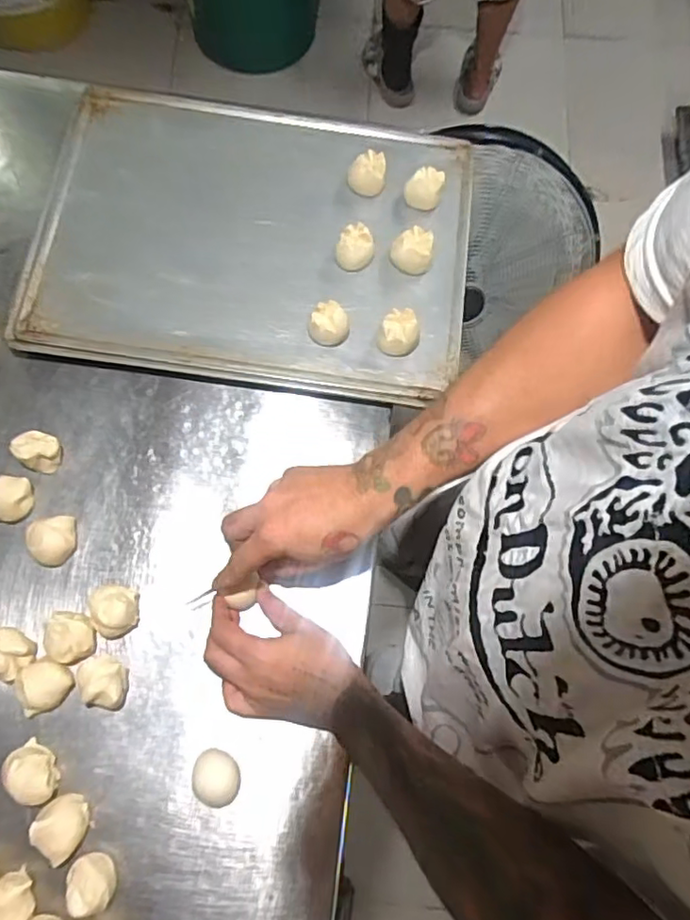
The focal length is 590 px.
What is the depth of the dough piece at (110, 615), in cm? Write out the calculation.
Edges: (114, 584), (114, 639)
Real span ≈ 5.0 cm
Apparent span = 639 − 584 = 55 px
Distance from the camera = focal length × real span ÷ apparent span = 590 × 5.0 ÷ 55 = 53.6 cm
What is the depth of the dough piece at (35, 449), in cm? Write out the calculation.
Edges: (9, 450), (62, 450)
Real span ≈ 5.2 cm
Apparent span = 62 − 9 = 53 px
Distance from the camera = focal length × real span ÷ apparent span = 590 × 5.2 ÷ 53 = 57.9 cm
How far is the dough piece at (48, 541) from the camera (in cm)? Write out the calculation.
Edges: (52, 516), (51, 568)
Real span ≈ 4.8 cm
Apparent span = √((52 − 51)² + (568 − 516)²) = 52 px
Distance from the camera = focal length × real span ÷ apparent span = 590 × 4.8 ÷ 52 = 54.5 cm
